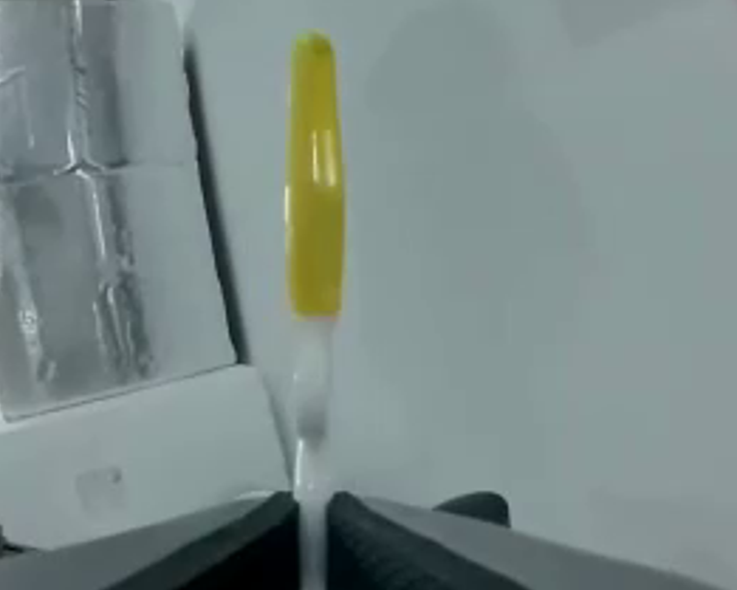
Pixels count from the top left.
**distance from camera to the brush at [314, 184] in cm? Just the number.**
11.6

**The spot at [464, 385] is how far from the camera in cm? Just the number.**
35.2

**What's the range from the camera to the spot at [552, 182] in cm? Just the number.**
27.3

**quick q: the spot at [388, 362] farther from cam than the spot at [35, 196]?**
No

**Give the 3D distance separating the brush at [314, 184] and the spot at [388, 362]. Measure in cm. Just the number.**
32.0

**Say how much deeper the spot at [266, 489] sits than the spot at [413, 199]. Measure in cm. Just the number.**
19.8

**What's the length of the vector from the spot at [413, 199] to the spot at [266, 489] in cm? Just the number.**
45.0

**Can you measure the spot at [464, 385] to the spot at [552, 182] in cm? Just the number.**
17.5

